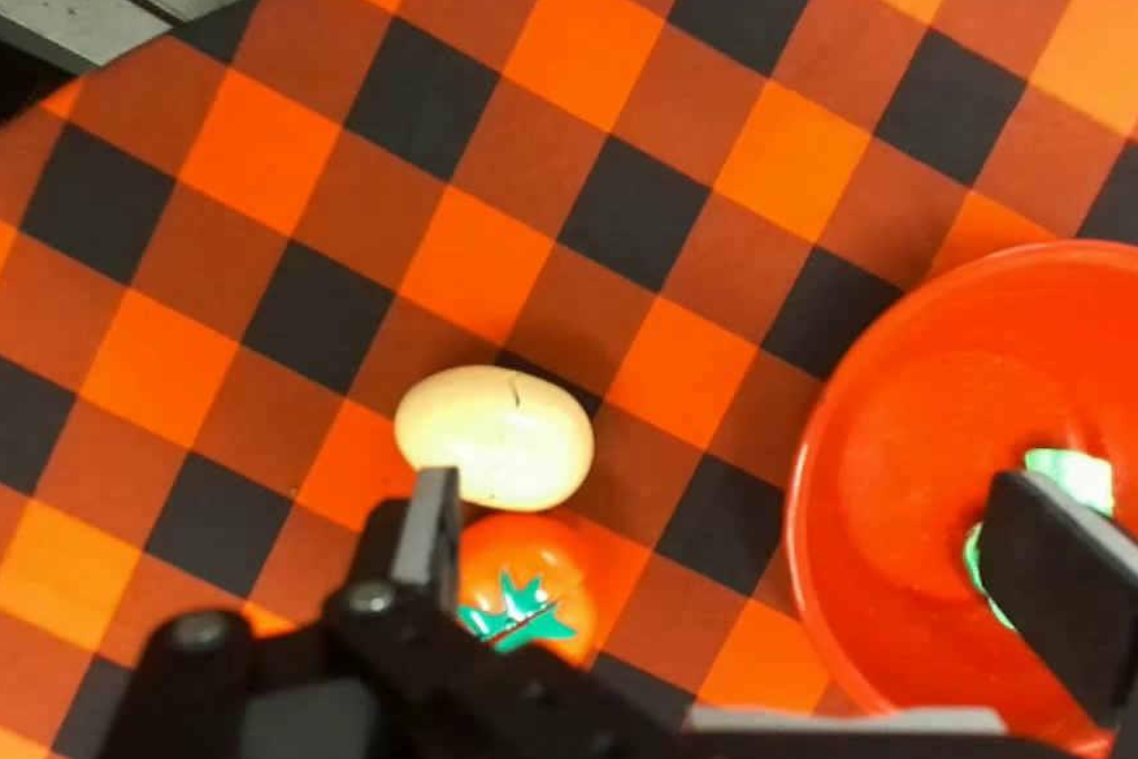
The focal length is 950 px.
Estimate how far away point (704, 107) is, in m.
0.318
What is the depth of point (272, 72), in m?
0.311
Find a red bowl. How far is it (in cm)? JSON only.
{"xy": [1071, 345], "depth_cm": 31.3}
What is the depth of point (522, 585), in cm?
29.1
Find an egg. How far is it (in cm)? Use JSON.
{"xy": [487, 420], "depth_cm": 29.1}
